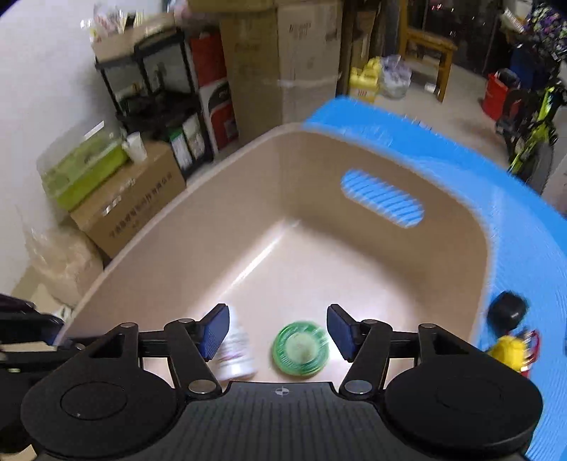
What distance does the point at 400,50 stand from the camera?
3.885 ft

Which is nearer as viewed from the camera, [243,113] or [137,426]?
[137,426]

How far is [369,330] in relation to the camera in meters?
0.093

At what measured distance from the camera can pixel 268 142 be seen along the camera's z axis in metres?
0.207

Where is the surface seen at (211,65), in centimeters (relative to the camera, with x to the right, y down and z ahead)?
(-24.8, -64.3, 73.8)

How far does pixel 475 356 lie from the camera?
0.058 meters

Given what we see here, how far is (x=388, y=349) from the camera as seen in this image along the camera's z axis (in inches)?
2.94

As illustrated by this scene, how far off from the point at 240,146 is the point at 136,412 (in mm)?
1160

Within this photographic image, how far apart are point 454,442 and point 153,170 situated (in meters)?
0.888

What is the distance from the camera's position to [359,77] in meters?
1.067

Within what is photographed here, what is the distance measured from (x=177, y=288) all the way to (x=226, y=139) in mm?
982

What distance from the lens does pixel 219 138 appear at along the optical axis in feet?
3.290

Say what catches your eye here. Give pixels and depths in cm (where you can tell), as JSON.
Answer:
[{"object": "green tin", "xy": [300, 348], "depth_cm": 21.3}, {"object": "white bottle", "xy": [236, 355]}]

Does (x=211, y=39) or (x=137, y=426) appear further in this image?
(x=211, y=39)

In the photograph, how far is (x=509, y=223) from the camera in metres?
0.290

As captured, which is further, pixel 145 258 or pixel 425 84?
pixel 425 84

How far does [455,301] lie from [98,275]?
0.934 m

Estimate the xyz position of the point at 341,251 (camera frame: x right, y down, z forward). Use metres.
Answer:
(0.063, 0.002, 0.278)
